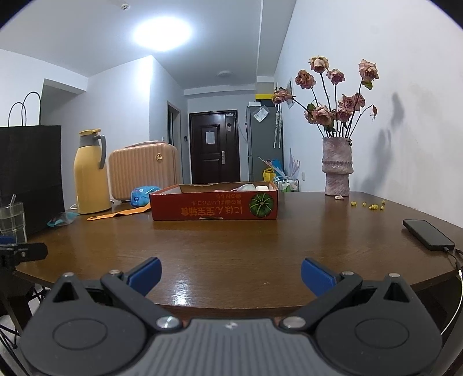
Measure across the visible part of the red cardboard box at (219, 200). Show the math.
Actual size ~ 32.2 cm
Endpoints: (150, 202), (277, 200)
Apparent size = sqrt((277 - 150)**2 + (202 - 200)**2) = 127 px
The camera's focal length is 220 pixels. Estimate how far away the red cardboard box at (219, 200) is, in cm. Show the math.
Distance from the camera = focal length * actual size / apparent size = 220 * 32.2 / 127 = 55.8 cm
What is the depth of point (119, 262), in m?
0.305
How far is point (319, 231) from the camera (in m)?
0.411
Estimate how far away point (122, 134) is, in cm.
284.3
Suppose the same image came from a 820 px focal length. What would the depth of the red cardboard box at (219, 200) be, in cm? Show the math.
Distance from the camera = focal length * actual size / apparent size = 820 * 32.2 / 127 = 207.9 cm
